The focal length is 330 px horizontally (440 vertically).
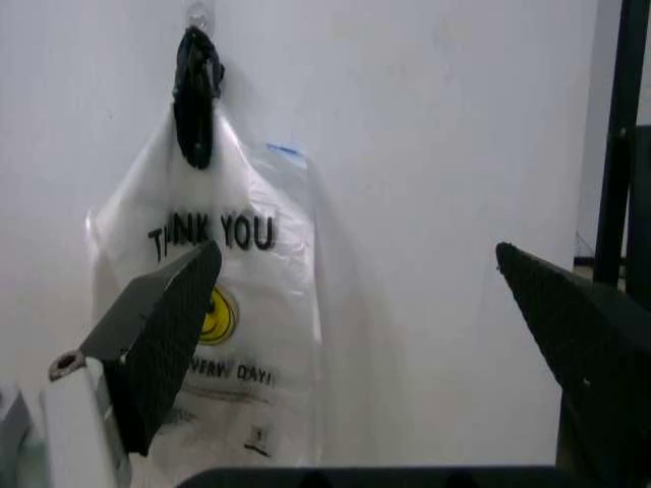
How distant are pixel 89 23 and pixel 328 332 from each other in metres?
0.44

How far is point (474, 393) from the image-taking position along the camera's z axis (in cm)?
46.7

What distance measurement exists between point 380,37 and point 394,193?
0.15 meters

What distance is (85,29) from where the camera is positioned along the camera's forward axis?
0.42 meters

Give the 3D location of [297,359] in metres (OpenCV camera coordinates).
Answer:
(-0.029, 0.100, 0.387)

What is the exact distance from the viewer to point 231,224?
1.342 feet

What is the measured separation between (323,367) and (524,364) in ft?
0.93

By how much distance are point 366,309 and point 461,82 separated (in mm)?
255

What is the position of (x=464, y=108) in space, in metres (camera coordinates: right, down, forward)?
(0.184, -0.133, 0.426)

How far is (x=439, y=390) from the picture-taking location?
468mm

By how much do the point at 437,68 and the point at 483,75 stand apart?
60mm

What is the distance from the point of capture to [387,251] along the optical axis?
0.45m

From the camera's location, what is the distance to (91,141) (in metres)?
0.44

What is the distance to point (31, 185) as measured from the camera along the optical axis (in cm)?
45.1

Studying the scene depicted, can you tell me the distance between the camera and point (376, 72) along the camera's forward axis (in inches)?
16.66

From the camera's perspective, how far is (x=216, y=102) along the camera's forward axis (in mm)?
409

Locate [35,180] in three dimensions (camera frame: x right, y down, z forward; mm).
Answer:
(-395, -67, 450)

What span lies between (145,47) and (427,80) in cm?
36.6
